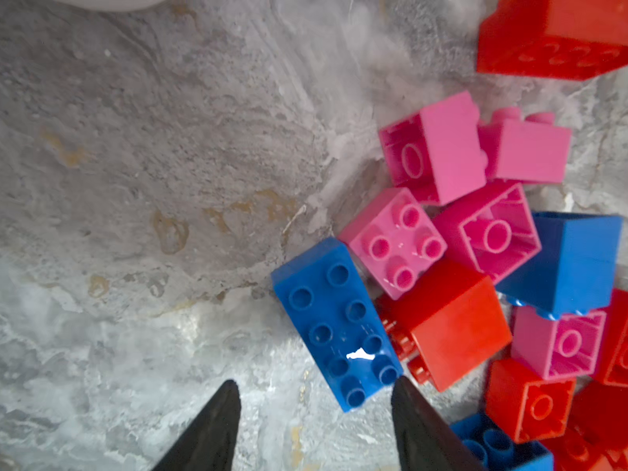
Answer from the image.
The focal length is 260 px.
Operator: Relative to the gripper's fingertips, which is farther away, the pink brick near (391, 236) or the blue square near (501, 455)?
Robot: The blue square
Operator: If the fingertips moved straight toward the small blue studded plastic brick near (318, 285) and could travel 2 centimeters, would they reach it? (yes/no)
Robot: No
